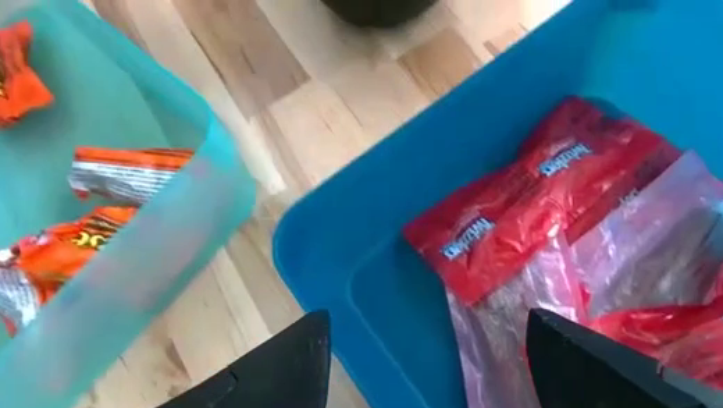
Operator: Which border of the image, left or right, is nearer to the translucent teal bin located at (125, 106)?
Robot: Left
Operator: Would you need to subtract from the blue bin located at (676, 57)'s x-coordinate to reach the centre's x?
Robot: Yes
